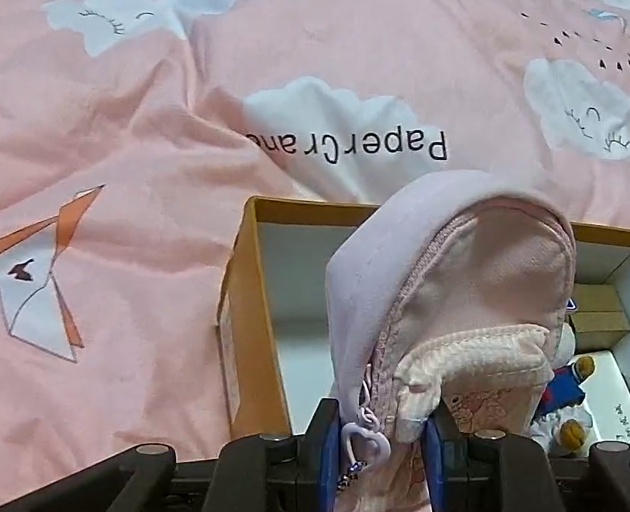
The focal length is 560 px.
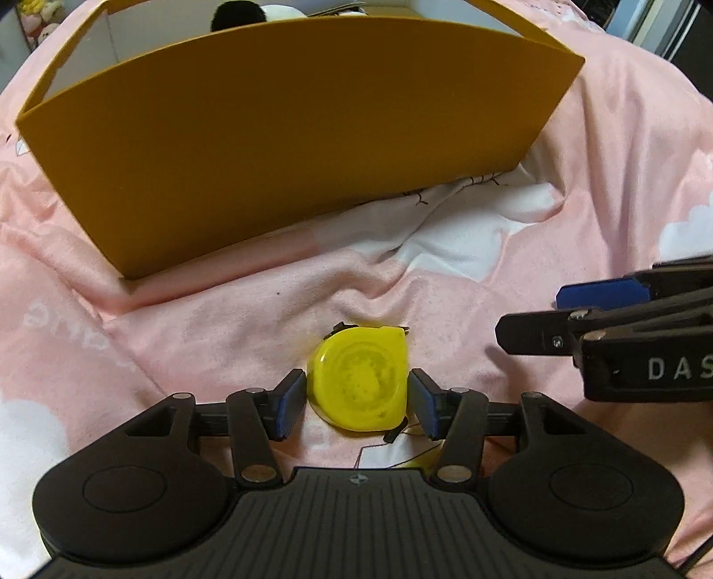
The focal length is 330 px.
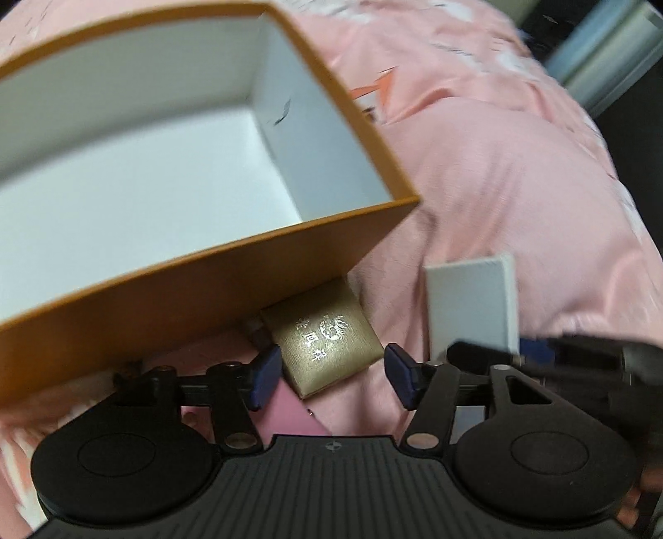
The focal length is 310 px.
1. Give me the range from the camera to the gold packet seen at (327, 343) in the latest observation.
approximately 183 millimetres
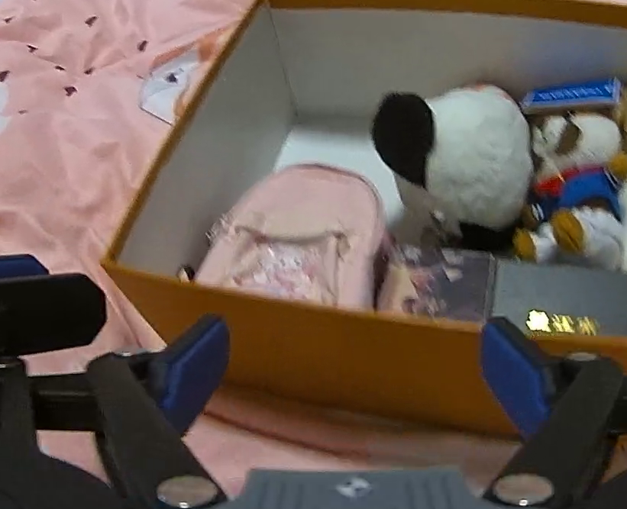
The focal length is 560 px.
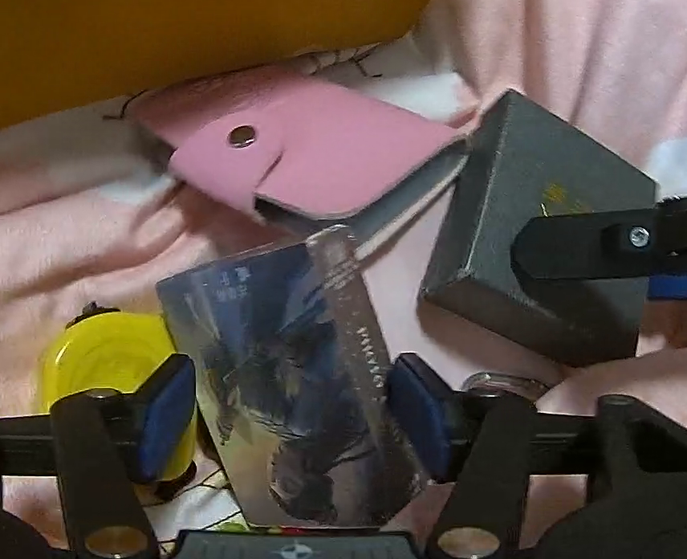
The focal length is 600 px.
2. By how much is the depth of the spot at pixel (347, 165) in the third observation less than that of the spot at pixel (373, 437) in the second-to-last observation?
120 millimetres
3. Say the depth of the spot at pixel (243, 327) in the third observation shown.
approximately 185 millimetres
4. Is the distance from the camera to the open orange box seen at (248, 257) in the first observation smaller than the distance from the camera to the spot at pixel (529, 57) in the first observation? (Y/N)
Y
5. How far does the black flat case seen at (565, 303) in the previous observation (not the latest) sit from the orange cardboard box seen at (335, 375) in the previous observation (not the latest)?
approximately 116 millimetres
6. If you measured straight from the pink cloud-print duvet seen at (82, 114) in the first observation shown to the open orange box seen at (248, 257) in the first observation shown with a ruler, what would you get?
approximately 238 millimetres
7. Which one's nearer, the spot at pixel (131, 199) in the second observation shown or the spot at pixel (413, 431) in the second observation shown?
the spot at pixel (131, 199) in the second observation shown
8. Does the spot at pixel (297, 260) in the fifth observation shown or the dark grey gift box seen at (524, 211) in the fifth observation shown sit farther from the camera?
the dark grey gift box seen at (524, 211) in the fifth observation shown
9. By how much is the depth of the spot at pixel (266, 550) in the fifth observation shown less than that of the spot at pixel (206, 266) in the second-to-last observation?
228 millimetres
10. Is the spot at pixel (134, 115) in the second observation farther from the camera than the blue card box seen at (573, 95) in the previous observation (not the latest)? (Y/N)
N
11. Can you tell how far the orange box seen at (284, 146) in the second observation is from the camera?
approximately 131 millimetres
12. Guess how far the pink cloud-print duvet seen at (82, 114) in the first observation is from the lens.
approximately 403 millimetres
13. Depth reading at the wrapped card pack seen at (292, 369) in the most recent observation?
approximately 137 millimetres
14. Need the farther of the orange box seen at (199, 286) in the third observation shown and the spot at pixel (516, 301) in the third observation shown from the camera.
the spot at pixel (516, 301) in the third observation shown
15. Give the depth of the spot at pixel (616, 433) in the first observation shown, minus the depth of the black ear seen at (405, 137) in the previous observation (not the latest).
57 millimetres
